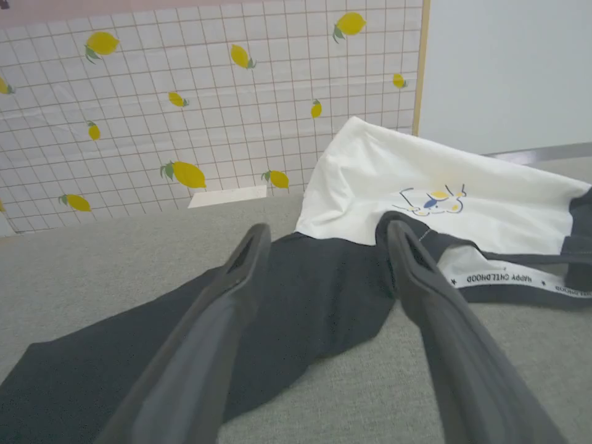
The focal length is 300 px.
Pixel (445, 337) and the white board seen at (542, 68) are 52.9in apart.
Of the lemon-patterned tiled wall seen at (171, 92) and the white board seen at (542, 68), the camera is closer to the lemon-patterned tiled wall.
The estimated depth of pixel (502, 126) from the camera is 41.9in.
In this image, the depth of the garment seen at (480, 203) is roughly 13.2in.
